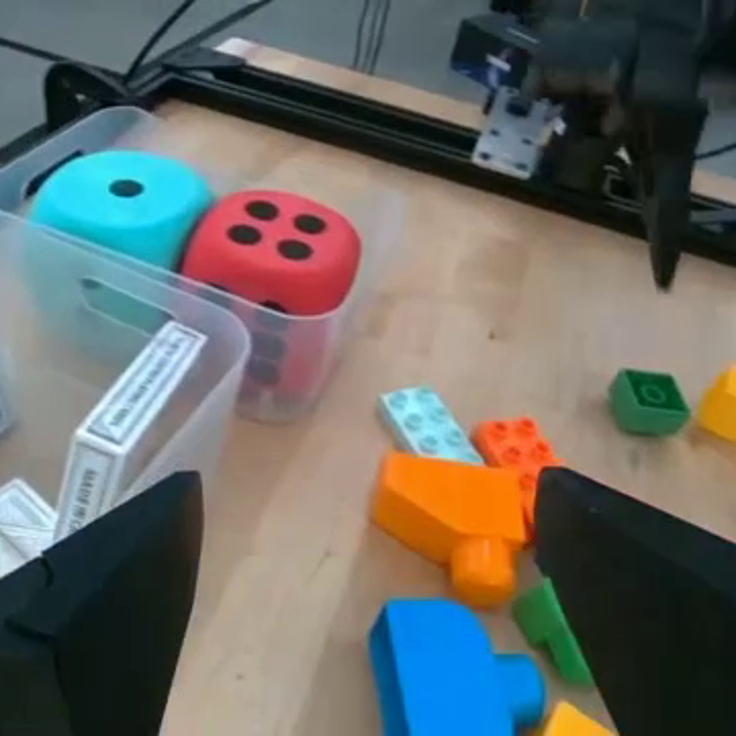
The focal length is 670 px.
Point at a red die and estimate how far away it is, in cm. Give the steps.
Location: (272, 252)
Edge pixels: (201, 220), (352, 277)
Size in the image = √((352 - 201)² + (277 - 220)²) = 161 px
Actual size ≈ 7.8 cm
Depth = focal length × actual size / size in the image = 670 × 7.8 / 161 = 32.5 cm
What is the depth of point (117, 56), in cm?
283.4
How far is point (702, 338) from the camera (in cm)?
45.5
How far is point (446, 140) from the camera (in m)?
0.587
